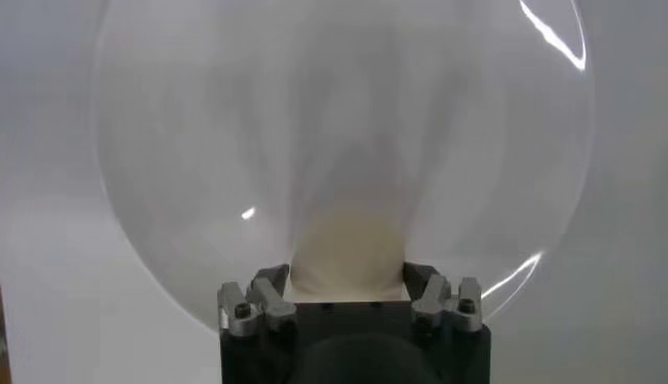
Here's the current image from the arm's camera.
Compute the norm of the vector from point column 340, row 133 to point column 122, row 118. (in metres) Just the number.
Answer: 0.136
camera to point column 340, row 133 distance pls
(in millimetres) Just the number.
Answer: 237
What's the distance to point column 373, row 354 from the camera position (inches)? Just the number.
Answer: 5.0
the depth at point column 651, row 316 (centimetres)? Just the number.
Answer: 28.5
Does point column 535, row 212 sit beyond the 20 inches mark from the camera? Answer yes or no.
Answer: No
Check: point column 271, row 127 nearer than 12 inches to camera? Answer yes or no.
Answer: Yes
